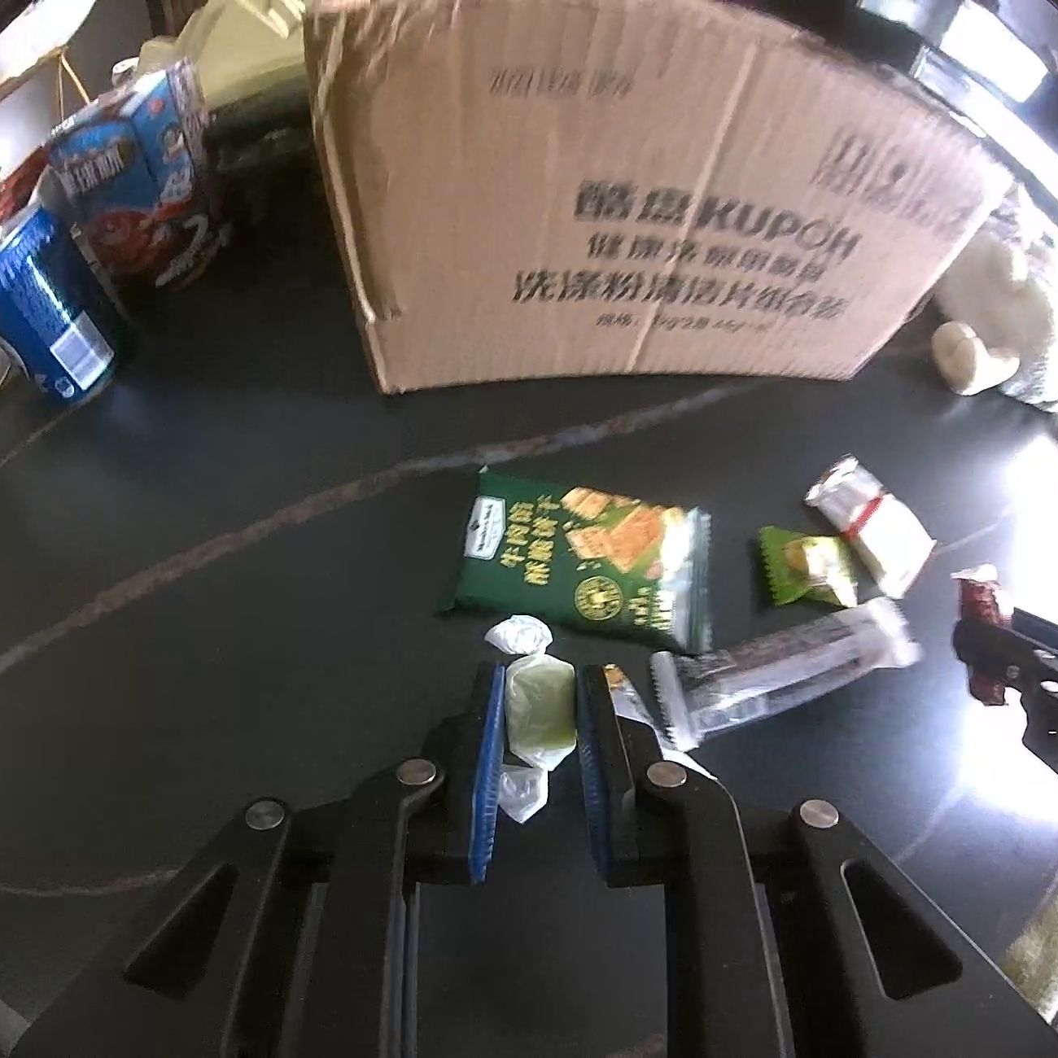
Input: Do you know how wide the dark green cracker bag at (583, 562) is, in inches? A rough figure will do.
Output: Somewhere near 2 in.
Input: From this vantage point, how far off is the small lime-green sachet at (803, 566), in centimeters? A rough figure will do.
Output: The depth is 16 cm.
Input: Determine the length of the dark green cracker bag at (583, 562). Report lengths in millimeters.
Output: Best guess, 85 mm.
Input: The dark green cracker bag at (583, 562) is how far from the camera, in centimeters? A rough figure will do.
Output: It's about 16 cm away.
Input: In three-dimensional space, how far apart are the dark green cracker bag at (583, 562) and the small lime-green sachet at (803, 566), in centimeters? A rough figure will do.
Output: About 8 cm, straight-line.
